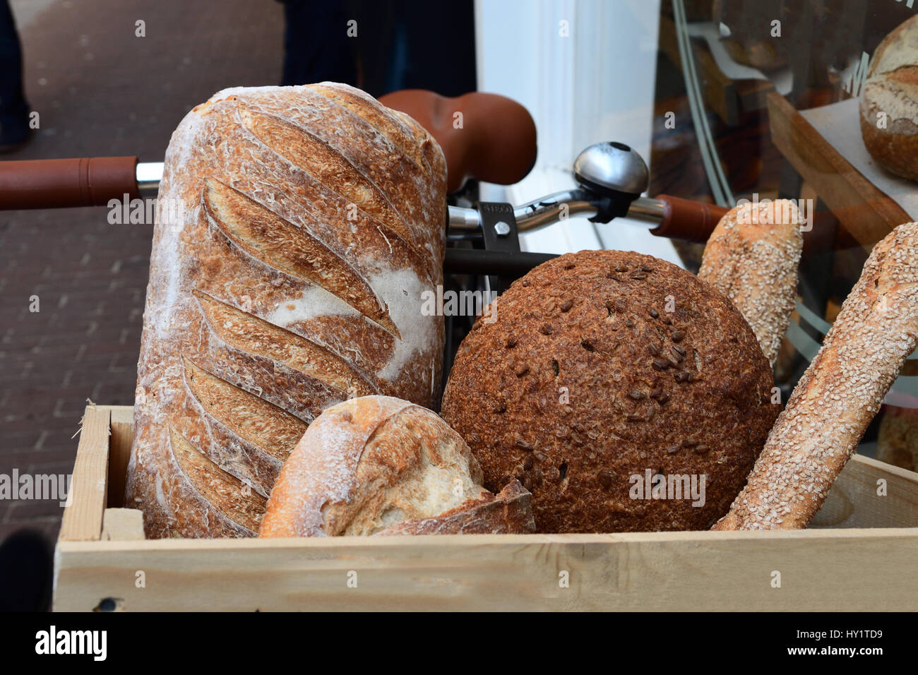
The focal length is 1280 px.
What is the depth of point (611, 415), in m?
0.801
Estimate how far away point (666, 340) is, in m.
0.819
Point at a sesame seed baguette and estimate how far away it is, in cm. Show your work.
Location: (758, 265)
Edge pixels: (751, 203), (771, 366)
Apparent size = √((771 - 751)² + (366 - 203)²) = 164 px
Real size ≈ 12.2 cm
Distance = focal length · real size / apparent size = 1280 · 12.2 / 164 = 95.2 cm
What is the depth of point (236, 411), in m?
0.847
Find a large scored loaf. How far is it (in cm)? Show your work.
Location: (277, 292)
Edge pixels: (178, 534), (361, 94)
Apparent size = √((361 - 178)² + (534 - 94)²) = 477 px
Real size ≈ 32.5 cm
Distance = focal length · real size / apparent size = 1280 · 32.5 / 477 = 87.2 cm
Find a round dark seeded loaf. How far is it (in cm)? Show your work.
Location: (614, 394)
Edge pixels: (453, 369), (773, 416)
Apparent size = √((773 - 453)² + (416 - 369)²) = 323 px
Real size ≈ 20.8 cm
Distance = focal length · real size / apparent size = 1280 · 20.8 / 323 = 82.4 cm
